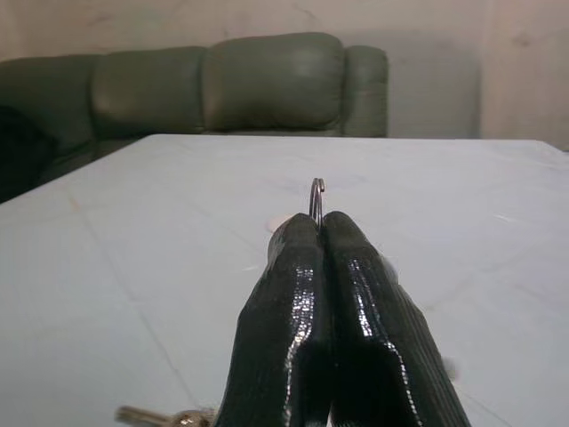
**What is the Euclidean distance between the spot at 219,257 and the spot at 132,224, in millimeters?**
128

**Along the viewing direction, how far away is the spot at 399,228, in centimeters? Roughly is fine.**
34

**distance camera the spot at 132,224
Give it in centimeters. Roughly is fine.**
38

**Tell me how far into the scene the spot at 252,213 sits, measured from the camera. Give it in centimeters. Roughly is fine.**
39

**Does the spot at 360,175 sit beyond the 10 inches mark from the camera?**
Yes

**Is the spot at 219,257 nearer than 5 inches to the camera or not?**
No

